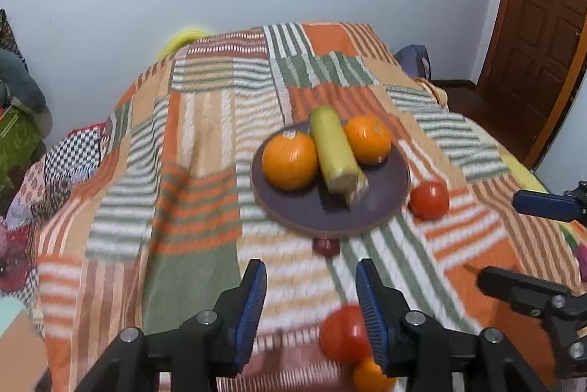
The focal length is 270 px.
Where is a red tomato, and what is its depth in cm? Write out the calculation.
Location: (429, 200)
Endpoints: (428, 180), (428, 221)
Size in pixels = 221 − 180 = 41 px
Physical size ≈ 4.5 cm
Distance = focal length × physical size ÷ size in pixels = 270 × 4.5 ÷ 41 = 29.6 cm
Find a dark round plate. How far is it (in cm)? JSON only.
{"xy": [373, 208], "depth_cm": 29.8}
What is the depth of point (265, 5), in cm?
104.6
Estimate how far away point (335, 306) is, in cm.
22.7
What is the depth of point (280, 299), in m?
0.23
